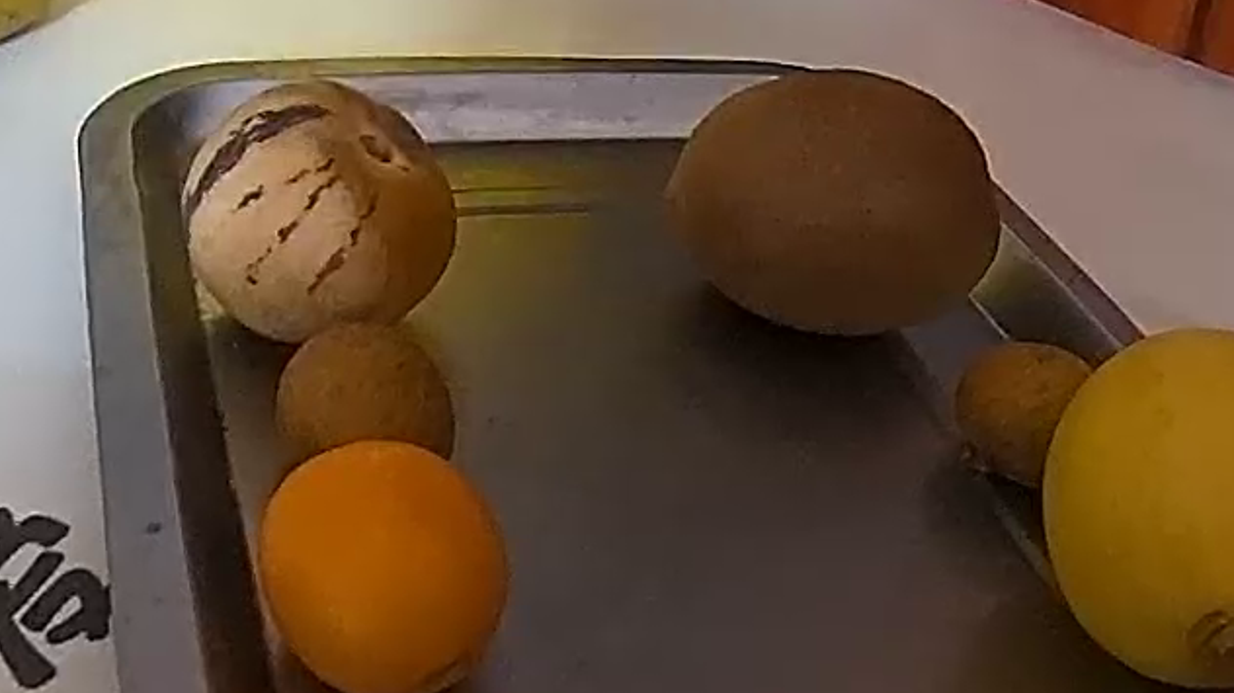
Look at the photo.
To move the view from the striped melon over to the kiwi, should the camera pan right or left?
right
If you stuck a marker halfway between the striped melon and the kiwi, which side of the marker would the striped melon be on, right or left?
left
